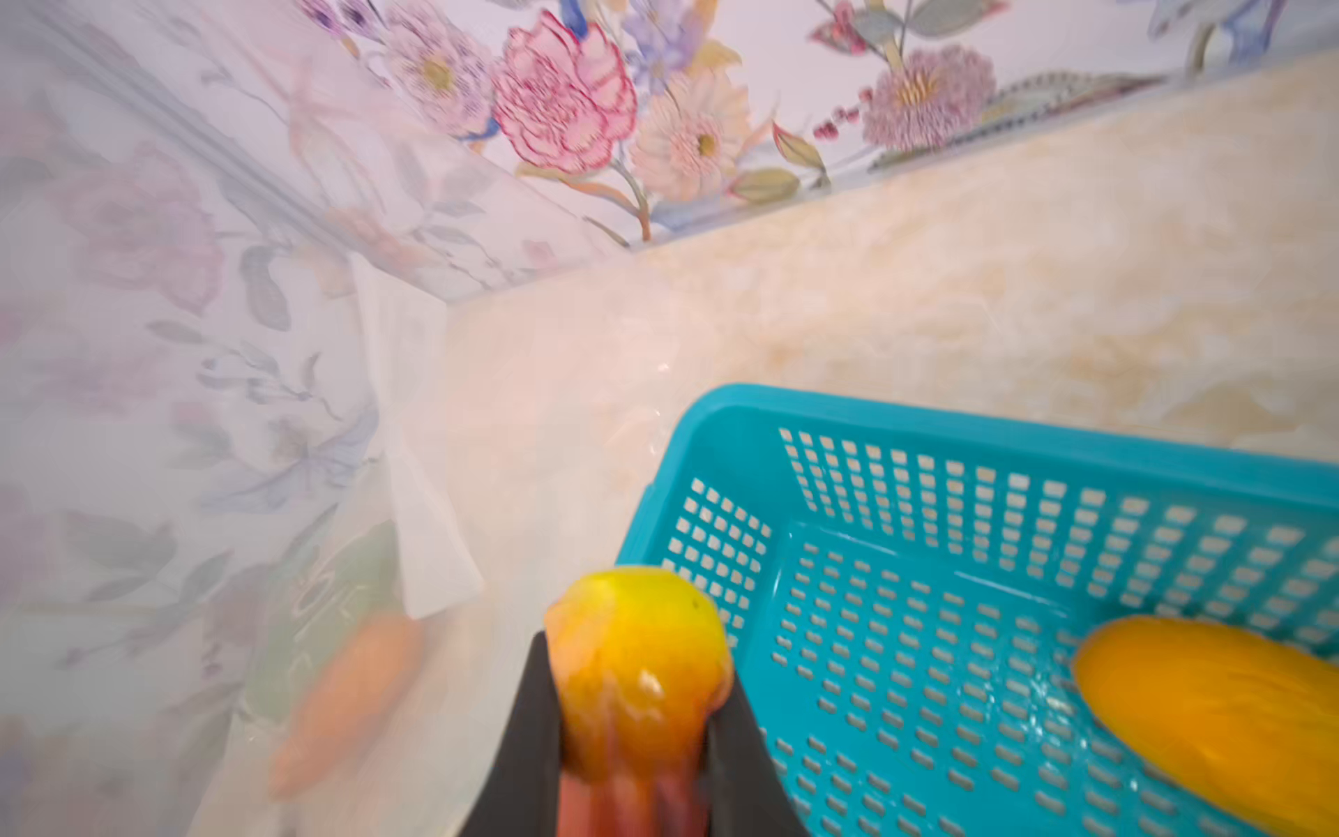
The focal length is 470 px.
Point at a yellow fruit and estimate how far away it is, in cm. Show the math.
Position in the image: (639, 652)
Edge pixels: (556, 684), (731, 660)
Size in pixels = sqrt((731 - 556)**2 + (684 - 660)**2) = 177 px
True size ~ 2.8 cm
Distance = focal length * true size / size in pixels = 470 * 2.8 / 177 = 7.4 cm
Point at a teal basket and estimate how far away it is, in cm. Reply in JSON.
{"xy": [909, 550], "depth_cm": 25.8}
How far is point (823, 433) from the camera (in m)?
0.224
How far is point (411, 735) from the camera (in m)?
0.395
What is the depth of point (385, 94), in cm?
45.7
